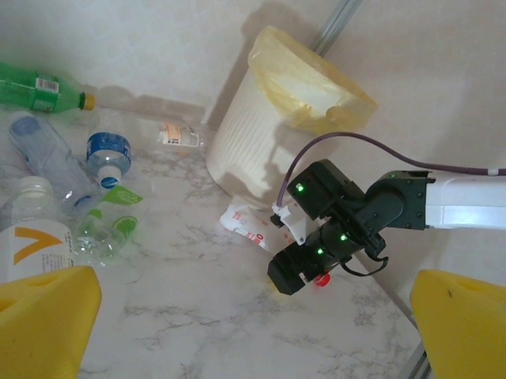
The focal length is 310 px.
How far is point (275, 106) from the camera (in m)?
0.523
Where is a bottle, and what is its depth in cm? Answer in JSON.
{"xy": [30, 90], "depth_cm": 48.5}
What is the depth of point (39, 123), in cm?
43.9
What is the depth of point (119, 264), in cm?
40.0
